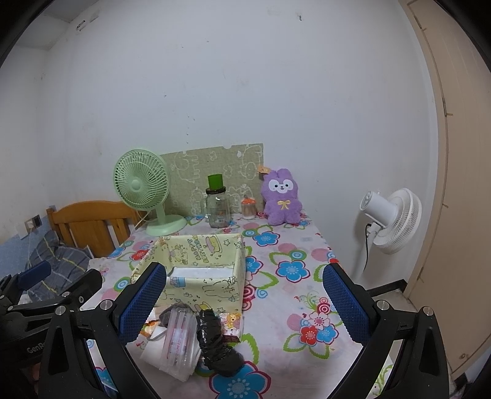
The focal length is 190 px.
Question: Suppose the image is cut down the middle and the two halves trade places. Would the green fan then sit in the right-hand half?
Answer: Yes.

Question: From the camera's view, the green fan is on which side of the purple plush bunny: left or right?
Answer: Left.

